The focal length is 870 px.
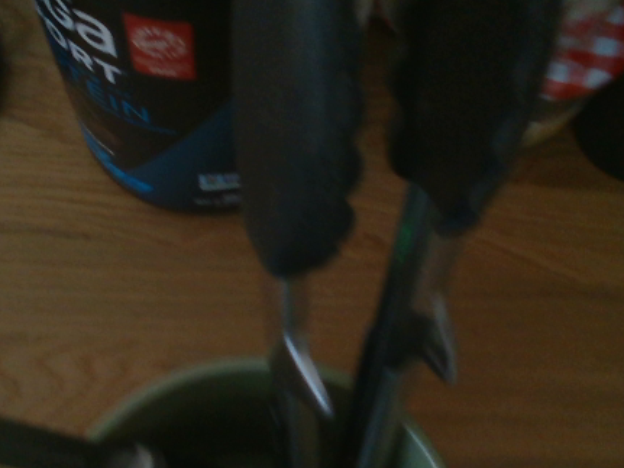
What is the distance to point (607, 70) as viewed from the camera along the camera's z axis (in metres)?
0.363

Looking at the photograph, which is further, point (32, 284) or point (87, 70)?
point (32, 284)

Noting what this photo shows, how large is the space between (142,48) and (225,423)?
136 mm

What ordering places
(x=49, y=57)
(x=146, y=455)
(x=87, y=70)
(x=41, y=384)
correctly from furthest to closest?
1. (x=49, y=57)
2. (x=41, y=384)
3. (x=87, y=70)
4. (x=146, y=455)

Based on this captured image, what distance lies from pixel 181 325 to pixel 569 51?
0.207 metres

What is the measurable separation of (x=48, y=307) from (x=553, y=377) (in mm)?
240

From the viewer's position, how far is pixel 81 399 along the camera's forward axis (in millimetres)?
396

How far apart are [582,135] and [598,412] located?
0.138m

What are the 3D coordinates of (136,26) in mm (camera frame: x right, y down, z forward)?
(-53, -62, 264)

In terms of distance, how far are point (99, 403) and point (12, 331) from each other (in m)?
0.054

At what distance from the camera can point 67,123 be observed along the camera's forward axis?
0.438 m

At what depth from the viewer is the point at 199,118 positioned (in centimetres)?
31.8

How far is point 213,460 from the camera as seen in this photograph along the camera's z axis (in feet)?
1.172

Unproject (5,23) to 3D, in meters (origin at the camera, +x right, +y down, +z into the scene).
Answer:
(-0.158, -0.108, 0.452)

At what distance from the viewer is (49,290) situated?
411mm

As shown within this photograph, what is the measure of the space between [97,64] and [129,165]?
0.278ft

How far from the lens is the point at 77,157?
43.3 centimetres

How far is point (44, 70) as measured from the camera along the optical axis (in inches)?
17.55

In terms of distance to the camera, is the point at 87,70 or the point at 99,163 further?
the point at 99,163

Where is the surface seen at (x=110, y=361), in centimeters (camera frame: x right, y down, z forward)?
(-9.4, 5.9, 40.3)

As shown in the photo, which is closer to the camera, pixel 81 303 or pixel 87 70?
pixel 87 70

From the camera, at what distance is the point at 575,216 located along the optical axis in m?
0.448

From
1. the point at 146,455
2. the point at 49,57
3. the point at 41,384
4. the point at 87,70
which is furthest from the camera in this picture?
the point at 49,57
